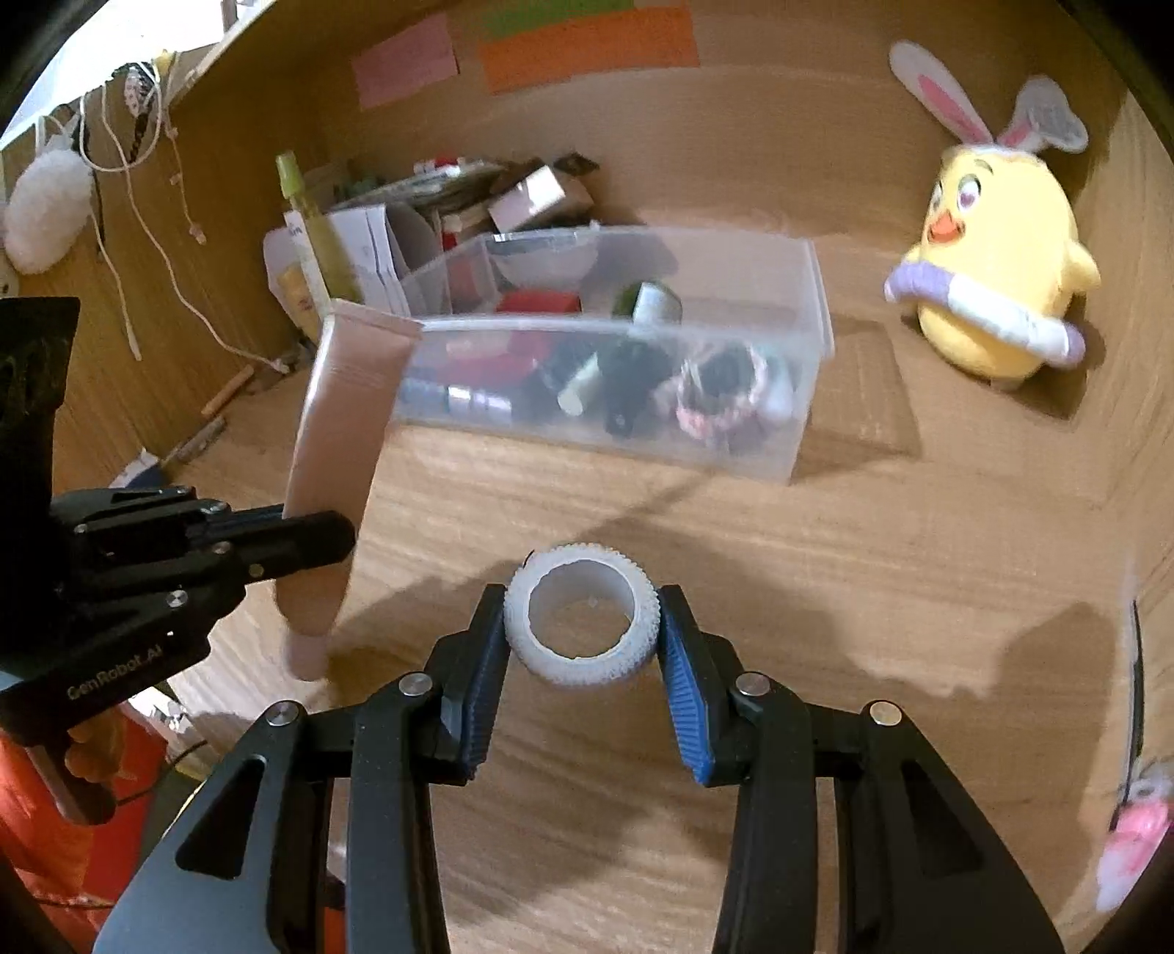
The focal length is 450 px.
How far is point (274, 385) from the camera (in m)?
0.384
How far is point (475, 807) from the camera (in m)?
0.118
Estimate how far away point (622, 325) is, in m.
0.169
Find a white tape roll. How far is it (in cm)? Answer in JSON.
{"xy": [560, 577], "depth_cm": 11.6}
